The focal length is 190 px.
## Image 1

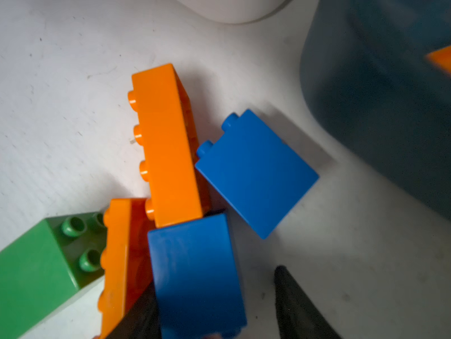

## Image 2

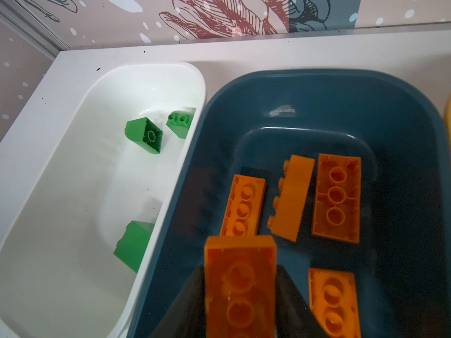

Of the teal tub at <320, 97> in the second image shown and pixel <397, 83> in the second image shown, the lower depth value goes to pixel <397, 83> in the second image shown.
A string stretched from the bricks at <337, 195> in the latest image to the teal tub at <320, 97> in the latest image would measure 7.9 cm.
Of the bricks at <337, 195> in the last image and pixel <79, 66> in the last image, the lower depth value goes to the bricks at <337, 195> in the last image.
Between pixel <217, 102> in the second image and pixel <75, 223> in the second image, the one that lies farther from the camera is pixel <75, 223> in the second image.
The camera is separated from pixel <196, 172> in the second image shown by 16.0 cm.
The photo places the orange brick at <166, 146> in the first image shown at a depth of 7.8 cm.
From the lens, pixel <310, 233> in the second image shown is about 16.1 cm away.
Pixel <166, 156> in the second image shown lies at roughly 24.5 cm from the camera.
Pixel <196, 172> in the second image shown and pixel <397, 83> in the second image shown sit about 15.5 cm from each other.
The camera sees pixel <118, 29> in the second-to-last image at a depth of 12.0 cm.
